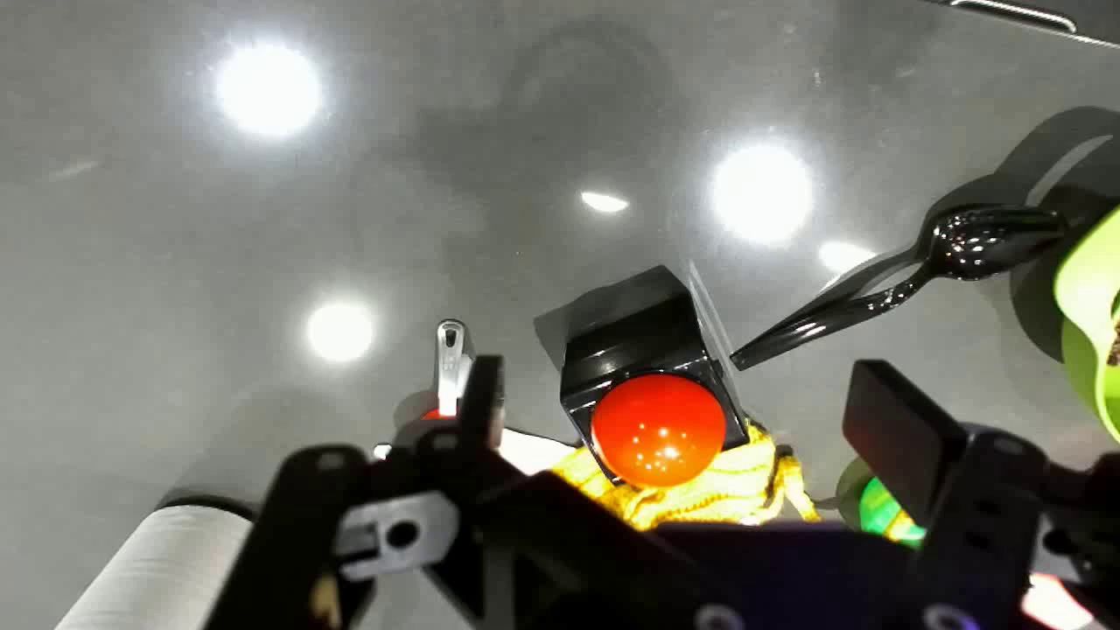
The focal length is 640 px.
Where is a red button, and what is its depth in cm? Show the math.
Pixel: (659, 431)
Opposite edges: (591, 432), (724, 432)
Span in pixels = 724 - 591 = 133 px
Physical span ≈ 8.9 cm
Depth = focal length × physical span / span in pixels = 640 × 8.9 / 133 = 42.8 cm
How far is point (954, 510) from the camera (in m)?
0.091
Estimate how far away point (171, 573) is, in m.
0.551
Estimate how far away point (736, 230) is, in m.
0.457
